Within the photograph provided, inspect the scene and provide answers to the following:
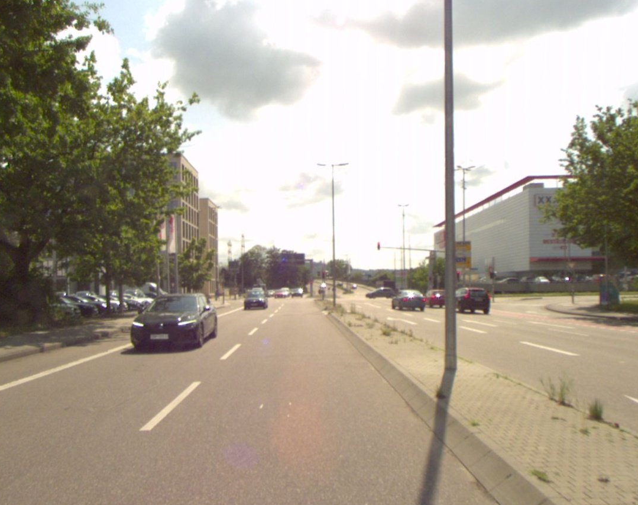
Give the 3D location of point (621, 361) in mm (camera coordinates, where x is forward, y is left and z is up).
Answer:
(12493, -6696, -2478)

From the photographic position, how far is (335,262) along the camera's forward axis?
126 ft

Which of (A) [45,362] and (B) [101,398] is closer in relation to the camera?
(B) [101,398]

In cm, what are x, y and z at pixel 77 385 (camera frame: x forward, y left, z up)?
(948, 452, -246)

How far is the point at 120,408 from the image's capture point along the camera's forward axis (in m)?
7.39

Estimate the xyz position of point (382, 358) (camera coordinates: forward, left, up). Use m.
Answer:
(10.51, -1.18, -2.09)

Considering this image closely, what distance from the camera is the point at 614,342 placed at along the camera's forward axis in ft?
55.5

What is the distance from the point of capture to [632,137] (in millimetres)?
35839

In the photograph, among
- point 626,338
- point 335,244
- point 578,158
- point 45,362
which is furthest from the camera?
point 335,244

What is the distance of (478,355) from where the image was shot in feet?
41.0

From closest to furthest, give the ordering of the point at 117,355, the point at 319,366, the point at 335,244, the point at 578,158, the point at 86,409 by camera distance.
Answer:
the point at 86,409 < the point at 319,366 < the point at 117,355 < the point at 578,158 < the point at 335,244

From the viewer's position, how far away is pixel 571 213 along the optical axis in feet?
120

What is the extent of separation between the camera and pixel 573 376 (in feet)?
32.5

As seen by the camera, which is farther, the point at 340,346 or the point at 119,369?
the point at 340,346

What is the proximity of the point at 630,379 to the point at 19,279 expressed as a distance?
20816 millimetres

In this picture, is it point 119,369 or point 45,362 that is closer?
point 119,369

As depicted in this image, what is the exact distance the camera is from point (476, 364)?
11072mm

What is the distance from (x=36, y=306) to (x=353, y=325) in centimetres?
1286

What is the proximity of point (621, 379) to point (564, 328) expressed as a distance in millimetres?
13153

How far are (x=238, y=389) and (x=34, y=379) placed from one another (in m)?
4.57

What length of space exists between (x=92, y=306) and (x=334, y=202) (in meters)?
17.6

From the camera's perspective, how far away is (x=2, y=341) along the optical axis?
51.1ft

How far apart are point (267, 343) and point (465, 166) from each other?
1898 inches
